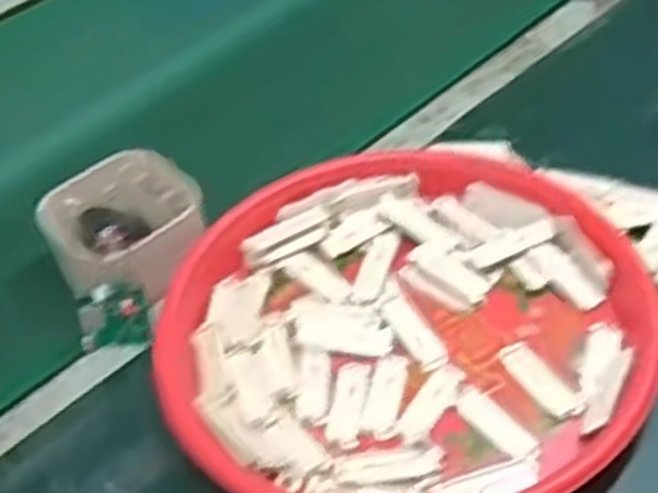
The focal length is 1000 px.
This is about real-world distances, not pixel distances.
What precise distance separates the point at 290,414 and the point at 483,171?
0.739ft

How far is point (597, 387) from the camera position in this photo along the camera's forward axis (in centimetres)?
56.5

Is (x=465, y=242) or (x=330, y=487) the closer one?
(x=330, y=487)

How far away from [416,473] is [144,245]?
0.773 ft

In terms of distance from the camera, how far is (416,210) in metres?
0.670

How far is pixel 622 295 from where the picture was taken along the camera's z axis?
0.599 metres

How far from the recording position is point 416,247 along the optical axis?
655 millimetres

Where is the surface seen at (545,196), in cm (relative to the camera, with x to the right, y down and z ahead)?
(14.3, -3.3, 65.9)

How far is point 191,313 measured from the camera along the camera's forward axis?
0.623 m

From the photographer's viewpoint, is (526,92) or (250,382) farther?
(526,92)

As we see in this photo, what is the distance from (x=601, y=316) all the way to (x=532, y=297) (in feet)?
0.146

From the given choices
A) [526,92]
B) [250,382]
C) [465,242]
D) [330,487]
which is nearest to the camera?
[330,487]

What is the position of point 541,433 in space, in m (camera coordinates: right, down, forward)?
(0.119, 0.105, 0.550)

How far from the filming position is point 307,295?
2.067 feet

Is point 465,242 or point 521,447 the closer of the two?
point 521,447

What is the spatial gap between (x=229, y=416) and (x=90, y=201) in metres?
0.193

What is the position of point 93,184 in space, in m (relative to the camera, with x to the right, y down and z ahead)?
(-0.157, -0.041, 0.682)

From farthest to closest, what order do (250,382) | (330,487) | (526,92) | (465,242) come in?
(526,92) → (465,242) → (250,382) → (330,487)

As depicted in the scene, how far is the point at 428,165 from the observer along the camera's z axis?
0.698 metres

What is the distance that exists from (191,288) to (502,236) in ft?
0.667

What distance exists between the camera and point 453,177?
2.265 ft

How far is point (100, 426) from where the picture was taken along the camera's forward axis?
1.893ft

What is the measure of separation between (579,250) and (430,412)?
0.158 m
